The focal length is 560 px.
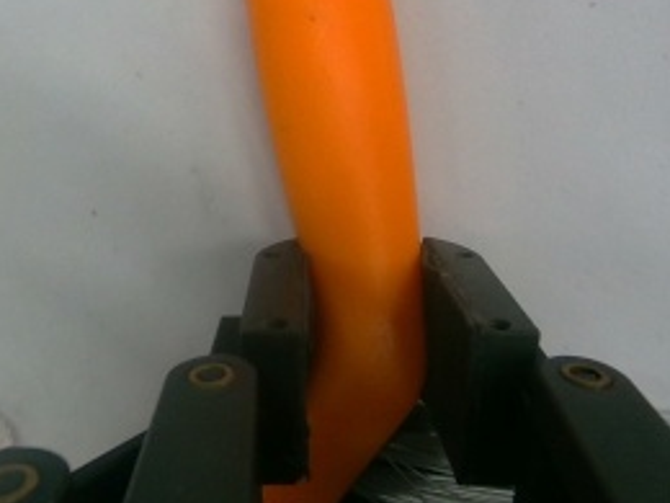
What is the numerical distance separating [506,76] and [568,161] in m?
0.021

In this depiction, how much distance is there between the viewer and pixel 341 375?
8.8cm

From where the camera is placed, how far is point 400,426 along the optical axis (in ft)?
0.303

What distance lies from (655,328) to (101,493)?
0.104 m

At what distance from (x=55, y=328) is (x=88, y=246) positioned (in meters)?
0.018

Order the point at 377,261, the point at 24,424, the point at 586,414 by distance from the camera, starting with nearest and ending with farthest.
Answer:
the point at 586,414, the point at 377,261, the point at 24,424

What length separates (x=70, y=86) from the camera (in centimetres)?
10.9

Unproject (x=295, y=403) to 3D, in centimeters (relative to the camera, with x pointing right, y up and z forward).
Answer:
(-0.5, -2.0, 7.3)

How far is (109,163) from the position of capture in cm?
10.9

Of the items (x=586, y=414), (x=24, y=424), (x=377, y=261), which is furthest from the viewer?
(x=24, y=424)

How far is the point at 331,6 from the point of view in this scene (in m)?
0.079

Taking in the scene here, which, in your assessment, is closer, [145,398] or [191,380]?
[191,380]

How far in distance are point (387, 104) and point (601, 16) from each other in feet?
0.190

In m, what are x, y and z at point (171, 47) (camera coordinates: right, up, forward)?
(-0.032, 0.040, 0.109)

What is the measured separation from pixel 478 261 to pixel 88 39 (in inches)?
3.37

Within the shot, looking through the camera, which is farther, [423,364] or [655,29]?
[655,29]

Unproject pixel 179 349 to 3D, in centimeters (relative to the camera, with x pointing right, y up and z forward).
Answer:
(-3.1, -2.0, 11.0)

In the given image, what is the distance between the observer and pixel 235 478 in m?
0.053

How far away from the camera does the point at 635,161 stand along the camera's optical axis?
112 millimetres

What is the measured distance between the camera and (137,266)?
110 millimetres

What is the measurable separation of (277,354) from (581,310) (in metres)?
0.070

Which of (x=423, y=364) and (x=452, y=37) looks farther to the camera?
(x=452, y=37)

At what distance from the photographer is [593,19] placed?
0.366 ft
